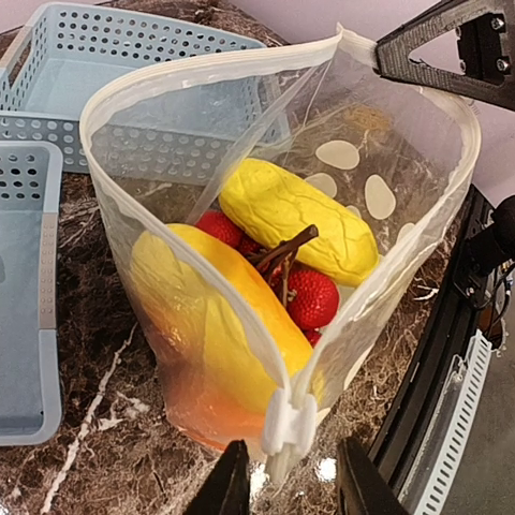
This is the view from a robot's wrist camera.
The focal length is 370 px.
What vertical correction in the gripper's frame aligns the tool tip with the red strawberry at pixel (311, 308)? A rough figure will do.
down 3 centimeters
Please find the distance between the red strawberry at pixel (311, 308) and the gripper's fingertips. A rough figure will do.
14 centimeters
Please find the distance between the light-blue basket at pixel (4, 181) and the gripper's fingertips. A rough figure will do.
30 centimeters
